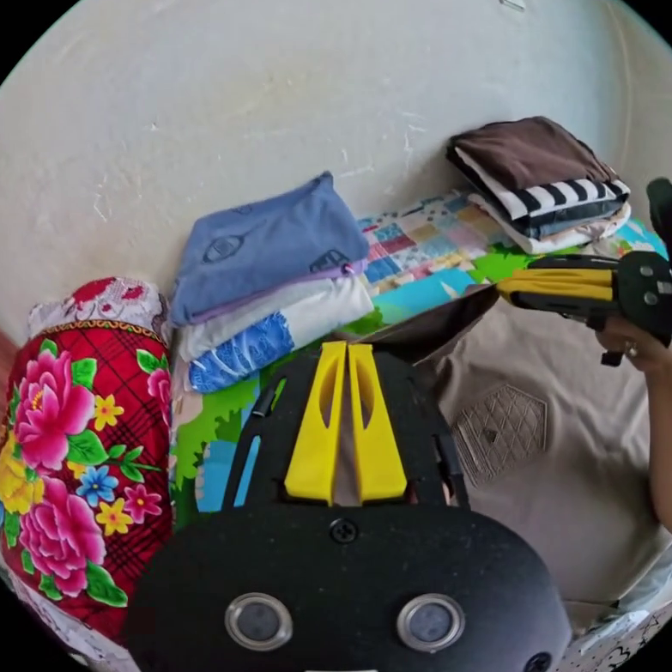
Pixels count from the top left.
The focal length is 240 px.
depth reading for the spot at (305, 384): 9.5 cm
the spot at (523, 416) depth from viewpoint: 25.1 cm
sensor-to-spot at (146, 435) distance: 34.9 cm
